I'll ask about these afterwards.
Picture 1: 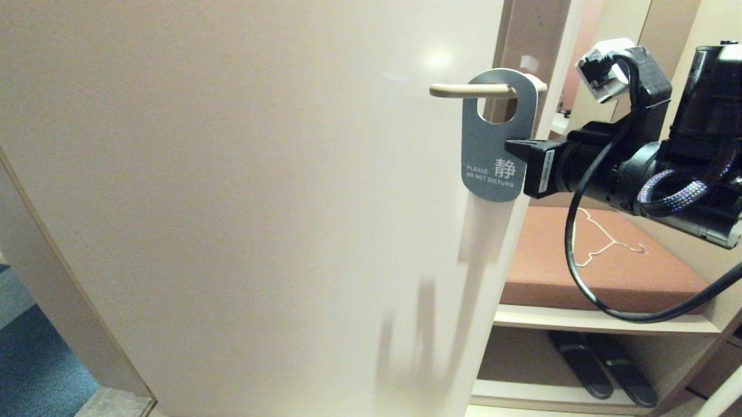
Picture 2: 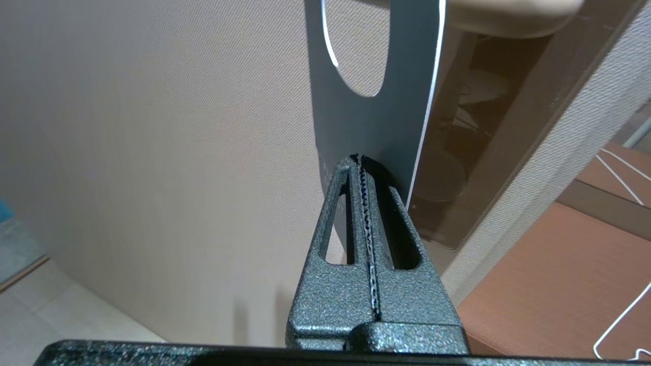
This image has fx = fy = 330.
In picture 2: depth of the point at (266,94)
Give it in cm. around 20.4 cm
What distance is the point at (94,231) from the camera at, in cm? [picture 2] around 61.4 cm
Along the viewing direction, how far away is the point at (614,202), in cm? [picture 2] around 72.4 cm
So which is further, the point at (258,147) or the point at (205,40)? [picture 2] the point at (258,147)
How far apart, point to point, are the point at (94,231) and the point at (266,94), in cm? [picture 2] around 58.7 cm
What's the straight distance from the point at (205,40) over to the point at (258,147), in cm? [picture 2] around 7.7 cm
